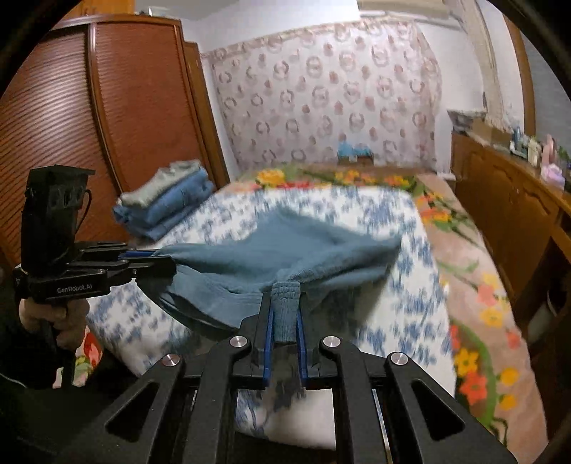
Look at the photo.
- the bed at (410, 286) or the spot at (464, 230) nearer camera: The bed at (410, 286).
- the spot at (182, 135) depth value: 115.8 cm.
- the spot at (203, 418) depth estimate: 4.6 cm.
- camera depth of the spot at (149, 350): 22.0 cm.
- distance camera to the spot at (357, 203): 41.6 cm.
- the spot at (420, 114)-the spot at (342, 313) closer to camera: The spot at (342, 313).
